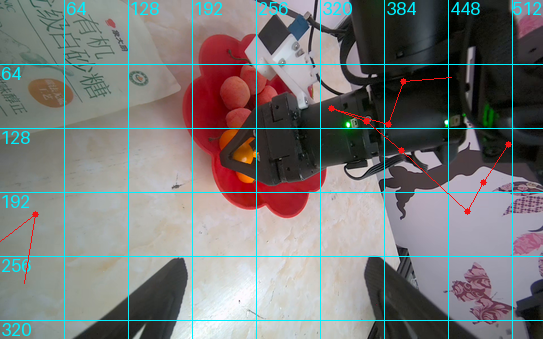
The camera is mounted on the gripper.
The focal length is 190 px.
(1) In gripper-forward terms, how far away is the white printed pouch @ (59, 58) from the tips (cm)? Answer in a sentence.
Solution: The axial distance from the jaws to the white printed pouch @ (59, 58) is 13.1 centimeters.
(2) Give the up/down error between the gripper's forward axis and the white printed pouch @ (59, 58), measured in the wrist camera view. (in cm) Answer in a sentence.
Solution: The gripper's vertical error to the white printed pouch @ (59, 58), expressed in its own frame, is 8.8 centimeters up.
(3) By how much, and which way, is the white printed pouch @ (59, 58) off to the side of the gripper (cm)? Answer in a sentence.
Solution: Measured sideways from the fingers, the position of the white printed pouch @ (59, 58) is 19.1 centimeters left.
